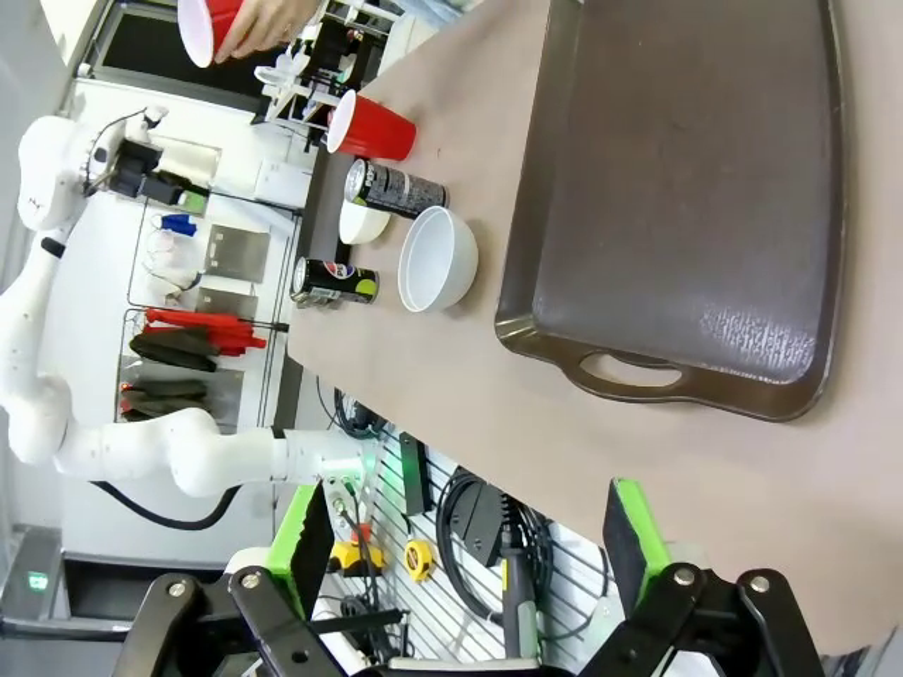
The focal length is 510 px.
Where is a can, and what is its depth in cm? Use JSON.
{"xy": [377, 186], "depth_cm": 54.4}
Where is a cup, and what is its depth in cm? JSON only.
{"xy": [364, 130], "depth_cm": 65.7}
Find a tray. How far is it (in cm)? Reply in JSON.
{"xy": [675, 243], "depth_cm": 32.3}
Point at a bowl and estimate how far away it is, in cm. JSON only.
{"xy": [361, 224], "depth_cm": 74.1}
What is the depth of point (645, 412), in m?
0.33
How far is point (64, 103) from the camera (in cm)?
277.8
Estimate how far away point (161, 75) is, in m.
3.17
